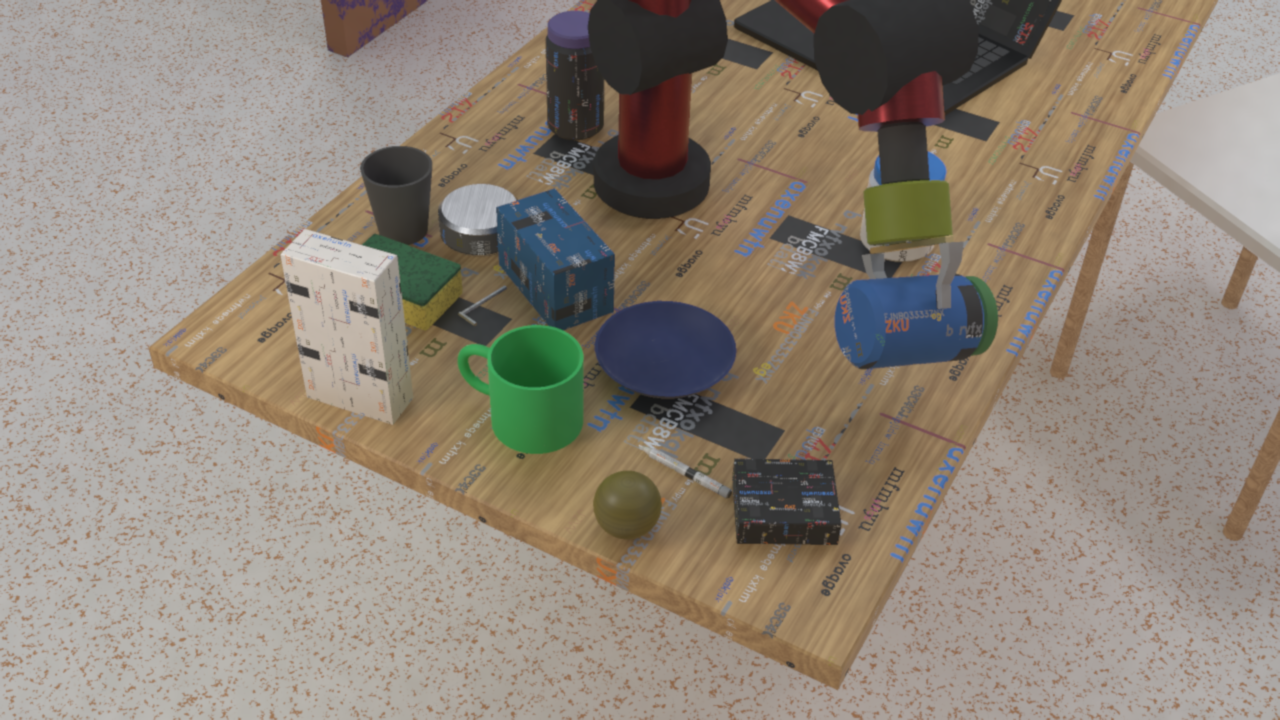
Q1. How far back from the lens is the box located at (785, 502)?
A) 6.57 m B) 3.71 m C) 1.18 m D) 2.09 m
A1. C)

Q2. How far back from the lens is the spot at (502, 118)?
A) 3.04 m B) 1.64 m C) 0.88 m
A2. B)

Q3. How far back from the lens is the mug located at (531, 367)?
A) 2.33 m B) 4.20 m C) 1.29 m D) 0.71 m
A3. C)

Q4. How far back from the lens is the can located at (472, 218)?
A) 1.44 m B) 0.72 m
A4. A)

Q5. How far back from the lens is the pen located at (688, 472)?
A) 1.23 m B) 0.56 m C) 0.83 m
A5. A)

